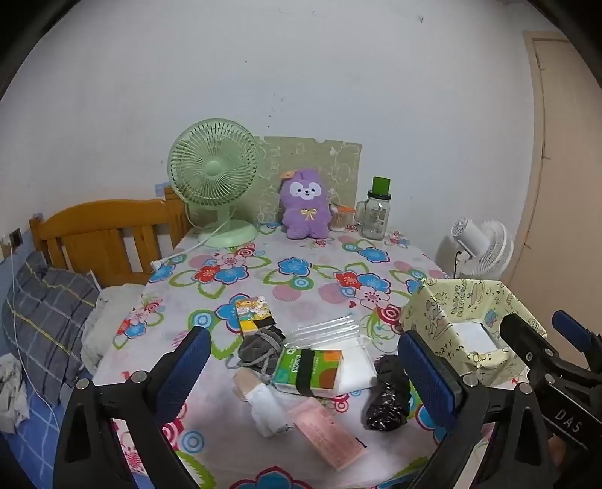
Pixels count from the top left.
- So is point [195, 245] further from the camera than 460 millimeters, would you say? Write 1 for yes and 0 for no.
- 1
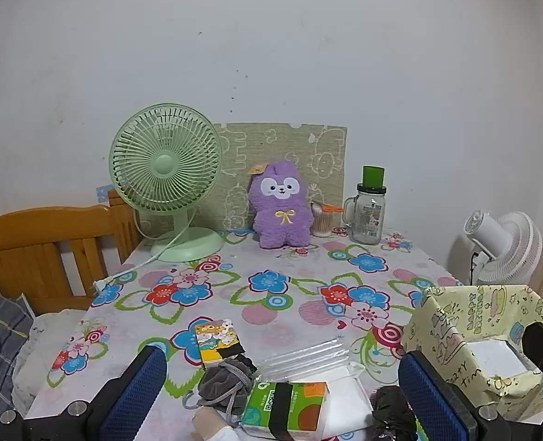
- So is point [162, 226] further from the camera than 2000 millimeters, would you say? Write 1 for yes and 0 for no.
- 0
